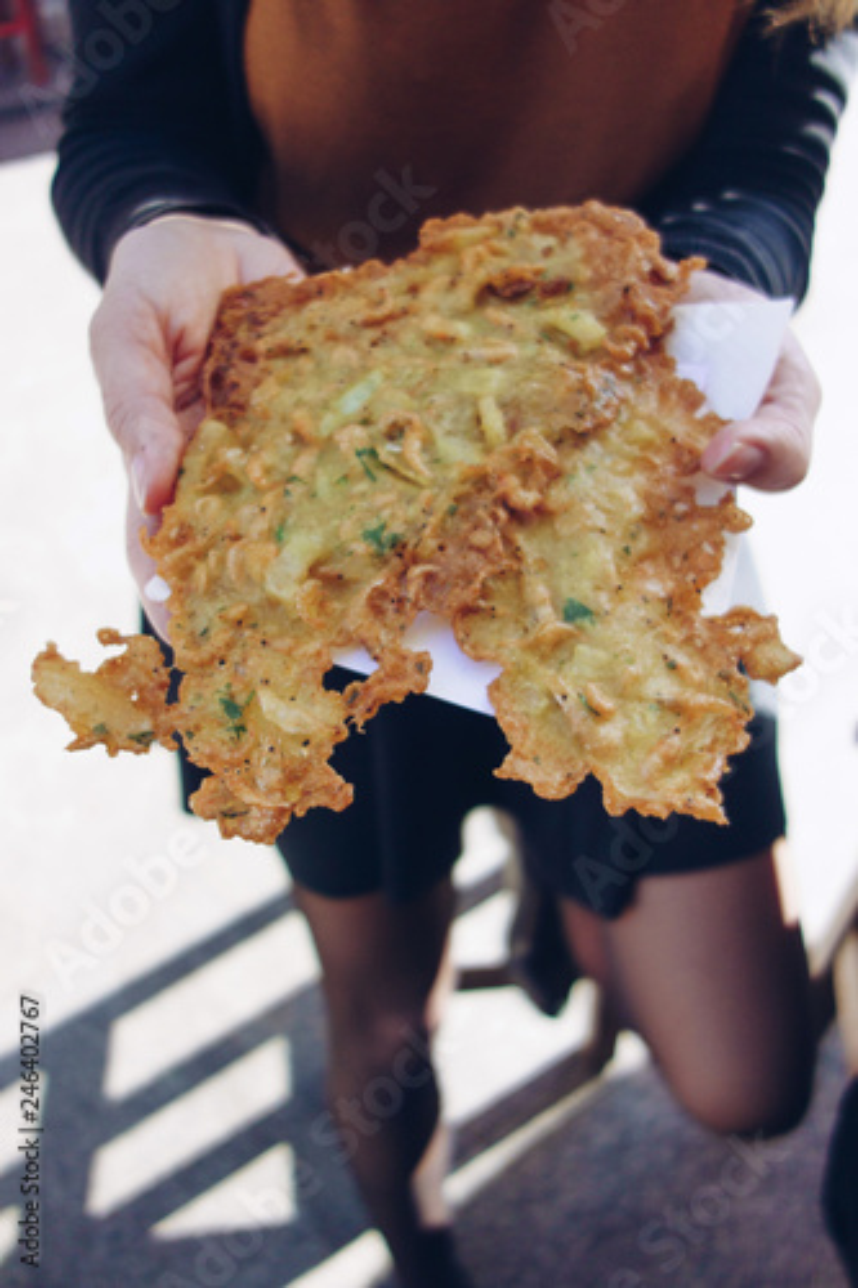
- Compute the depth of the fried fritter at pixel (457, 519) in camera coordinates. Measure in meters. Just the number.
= 0.507
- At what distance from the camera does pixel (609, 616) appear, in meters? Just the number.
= 0.491
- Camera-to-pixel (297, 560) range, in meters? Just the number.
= 0.506
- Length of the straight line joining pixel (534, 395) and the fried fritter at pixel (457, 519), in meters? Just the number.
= 0.054
